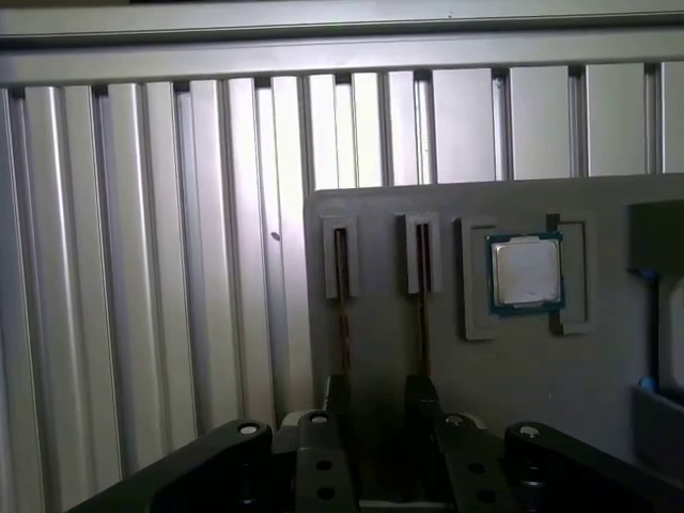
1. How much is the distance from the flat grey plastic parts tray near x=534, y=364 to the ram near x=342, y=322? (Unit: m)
0.099 meters
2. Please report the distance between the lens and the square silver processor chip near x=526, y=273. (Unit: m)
0.197 meters
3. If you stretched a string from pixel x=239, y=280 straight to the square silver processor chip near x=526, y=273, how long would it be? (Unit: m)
0.139 meters
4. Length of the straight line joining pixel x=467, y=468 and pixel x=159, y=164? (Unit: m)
0.191 meters
